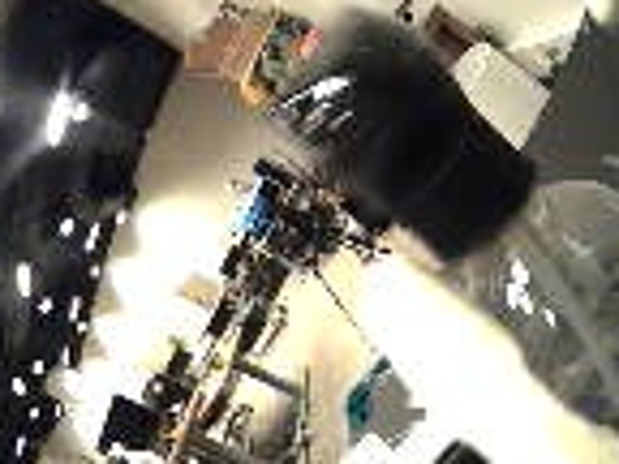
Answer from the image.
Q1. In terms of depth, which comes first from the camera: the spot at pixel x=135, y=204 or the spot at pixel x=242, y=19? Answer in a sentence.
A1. It looks like the spot at pixel x=242, y=19 is nearer.

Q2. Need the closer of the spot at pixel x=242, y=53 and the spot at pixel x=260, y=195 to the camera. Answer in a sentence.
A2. The spot at pixel x=242, y=53 is closest.

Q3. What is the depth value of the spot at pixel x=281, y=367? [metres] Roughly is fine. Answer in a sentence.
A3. It's 3.4 meters away.

